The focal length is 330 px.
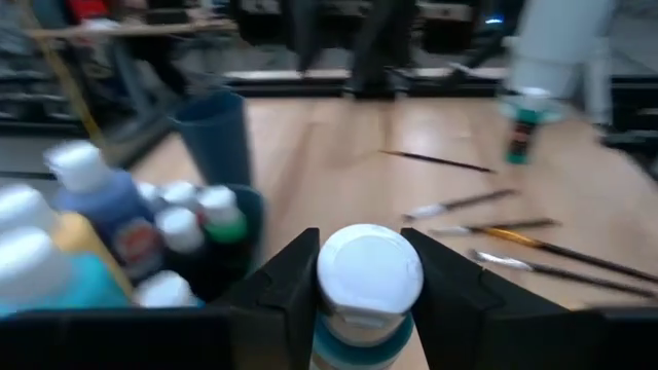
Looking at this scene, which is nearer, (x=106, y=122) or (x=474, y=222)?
(x=474, y=222)

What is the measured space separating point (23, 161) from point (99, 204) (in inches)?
116.27

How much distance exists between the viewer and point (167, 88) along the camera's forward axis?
316.7 centimetres

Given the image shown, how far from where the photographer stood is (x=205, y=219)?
279 mm

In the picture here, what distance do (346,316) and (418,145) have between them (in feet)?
1.541

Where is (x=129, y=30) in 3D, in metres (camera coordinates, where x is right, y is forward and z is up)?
(-1.204, 1.956, 0.936)

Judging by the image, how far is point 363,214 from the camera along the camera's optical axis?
0.398 m

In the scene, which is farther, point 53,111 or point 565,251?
point 53,111

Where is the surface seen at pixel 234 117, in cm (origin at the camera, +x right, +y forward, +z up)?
(-10.5, 36.1, 7.6)

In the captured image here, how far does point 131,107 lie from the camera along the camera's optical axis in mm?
2957

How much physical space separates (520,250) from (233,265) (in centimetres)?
28.4

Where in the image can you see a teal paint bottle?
(369, 282)

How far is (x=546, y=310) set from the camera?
56 millimetres

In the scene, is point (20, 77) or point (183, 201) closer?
point (183, 201)

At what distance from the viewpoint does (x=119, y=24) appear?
2015mm

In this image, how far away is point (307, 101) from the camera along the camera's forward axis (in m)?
0.695

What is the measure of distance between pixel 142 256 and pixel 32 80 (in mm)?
3035

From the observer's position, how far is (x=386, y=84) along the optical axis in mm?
680
